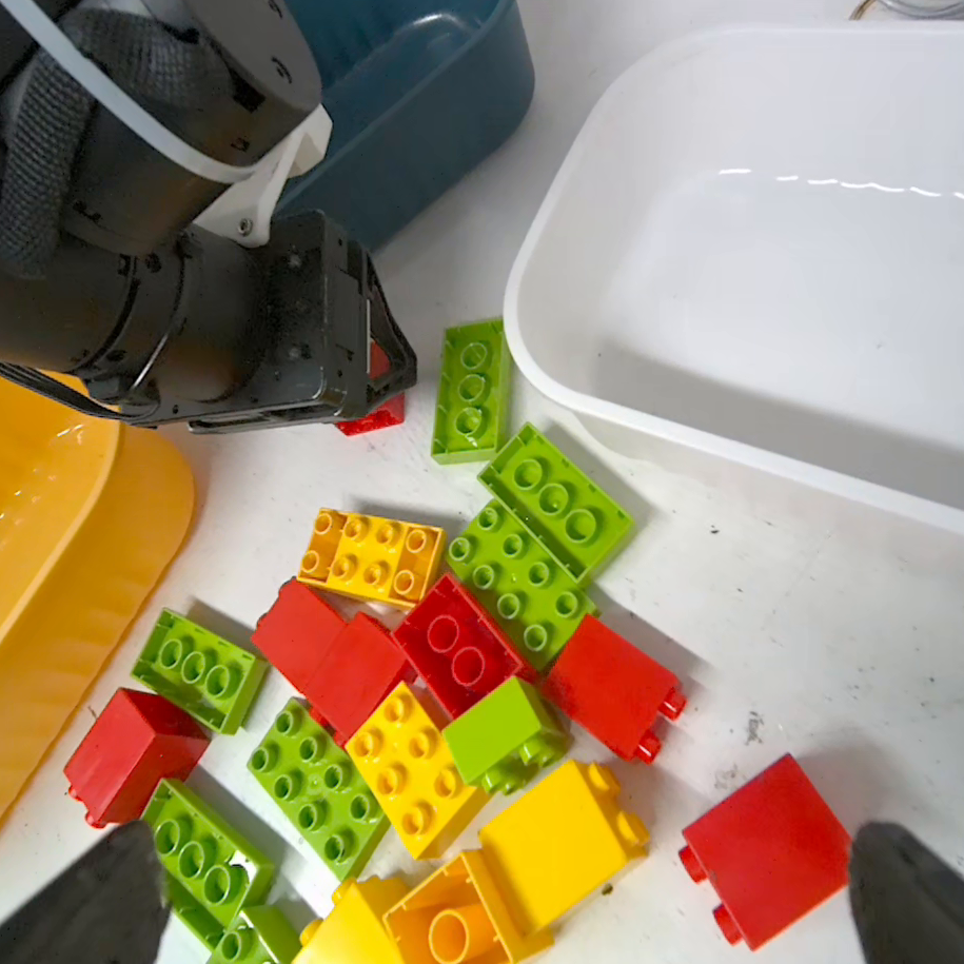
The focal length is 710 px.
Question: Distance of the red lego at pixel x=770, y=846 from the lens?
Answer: Approximately 195 mm.

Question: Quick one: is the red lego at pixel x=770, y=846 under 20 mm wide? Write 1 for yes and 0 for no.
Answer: 0

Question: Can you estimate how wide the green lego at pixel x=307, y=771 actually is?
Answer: Approximately 31 mm.

